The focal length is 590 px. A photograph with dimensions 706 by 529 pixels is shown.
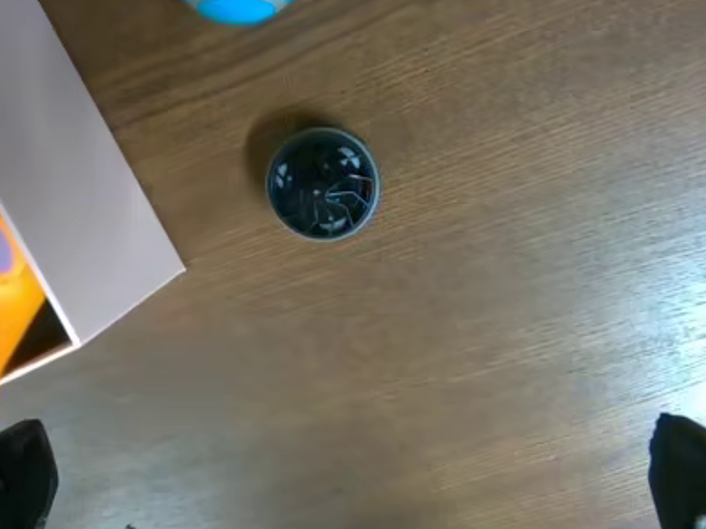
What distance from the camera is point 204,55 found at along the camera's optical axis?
27.8 cm

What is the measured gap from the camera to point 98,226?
255 mm

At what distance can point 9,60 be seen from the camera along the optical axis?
0.794 ft

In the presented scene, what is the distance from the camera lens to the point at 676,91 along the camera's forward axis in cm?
26.3

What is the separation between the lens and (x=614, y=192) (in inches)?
10.94

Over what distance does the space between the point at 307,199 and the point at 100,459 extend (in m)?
0.212

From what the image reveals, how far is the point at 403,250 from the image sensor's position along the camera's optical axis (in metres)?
0.295

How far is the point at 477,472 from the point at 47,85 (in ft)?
0.958

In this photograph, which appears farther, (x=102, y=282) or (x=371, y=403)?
(x=371, y=403)

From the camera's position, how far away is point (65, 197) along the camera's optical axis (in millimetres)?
241

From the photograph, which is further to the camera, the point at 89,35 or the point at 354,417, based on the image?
the point at 354,417

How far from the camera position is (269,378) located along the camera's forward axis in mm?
323

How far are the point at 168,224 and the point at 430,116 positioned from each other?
0.476ft

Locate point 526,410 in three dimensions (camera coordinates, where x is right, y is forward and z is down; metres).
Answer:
(0.090, 0.313, 0.076)

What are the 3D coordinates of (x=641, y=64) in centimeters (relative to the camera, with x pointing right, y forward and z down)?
(13.0, 26.1, -9.0)

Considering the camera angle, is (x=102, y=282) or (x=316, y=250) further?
(x=316, y=250)

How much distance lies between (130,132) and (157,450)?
0.183m

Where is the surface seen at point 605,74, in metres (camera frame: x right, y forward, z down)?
(0.114, 0.264, -0.086)

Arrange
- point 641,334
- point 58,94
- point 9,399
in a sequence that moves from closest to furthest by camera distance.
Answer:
1. point 58,94
2. point 641,334
3. point 9,399

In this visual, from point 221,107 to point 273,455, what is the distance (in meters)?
0.194

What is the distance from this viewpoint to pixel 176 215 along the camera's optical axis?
0.993 ft

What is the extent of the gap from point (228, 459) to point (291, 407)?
0.052 m

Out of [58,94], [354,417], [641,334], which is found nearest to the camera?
[58,94]
